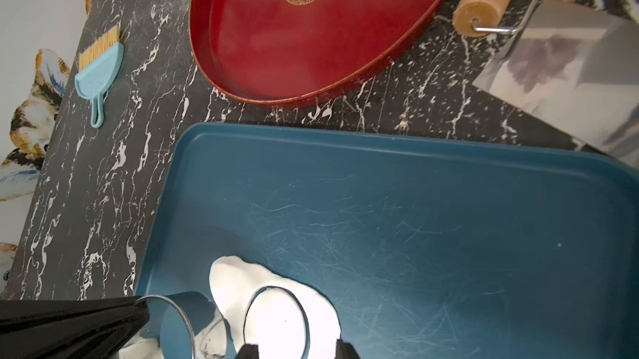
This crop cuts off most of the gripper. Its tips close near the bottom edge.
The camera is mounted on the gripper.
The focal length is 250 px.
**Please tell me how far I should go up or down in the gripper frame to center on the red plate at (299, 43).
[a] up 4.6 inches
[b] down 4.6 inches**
a

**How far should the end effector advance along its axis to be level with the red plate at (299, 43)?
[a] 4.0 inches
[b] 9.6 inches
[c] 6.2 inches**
b

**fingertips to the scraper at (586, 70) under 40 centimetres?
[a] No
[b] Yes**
b

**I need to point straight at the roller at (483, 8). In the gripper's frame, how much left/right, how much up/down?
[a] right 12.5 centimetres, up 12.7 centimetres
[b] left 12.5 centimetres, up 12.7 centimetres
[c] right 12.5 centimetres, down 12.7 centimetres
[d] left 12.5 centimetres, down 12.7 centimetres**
a

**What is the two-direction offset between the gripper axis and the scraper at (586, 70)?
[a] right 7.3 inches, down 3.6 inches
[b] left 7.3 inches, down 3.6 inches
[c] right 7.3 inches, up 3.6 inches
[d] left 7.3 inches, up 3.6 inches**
c

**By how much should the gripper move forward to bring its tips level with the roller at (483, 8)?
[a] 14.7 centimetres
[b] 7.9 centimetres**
a

